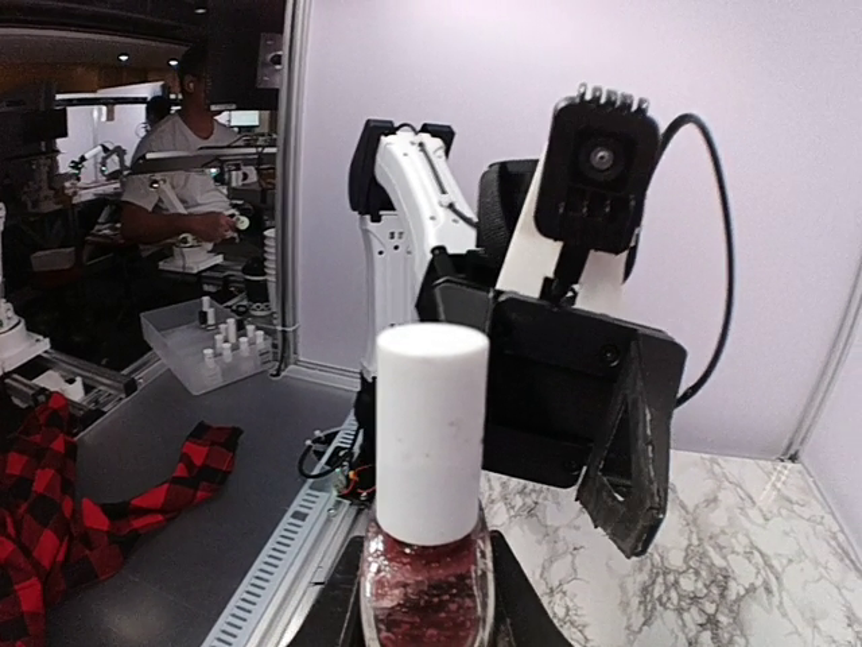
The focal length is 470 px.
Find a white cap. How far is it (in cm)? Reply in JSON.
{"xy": [433, 364], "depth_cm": 5.8}
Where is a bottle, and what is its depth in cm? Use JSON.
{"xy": [426, 573], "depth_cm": 6.1}
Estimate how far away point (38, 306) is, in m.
2.14
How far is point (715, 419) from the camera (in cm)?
74.3
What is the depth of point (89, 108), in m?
2.79
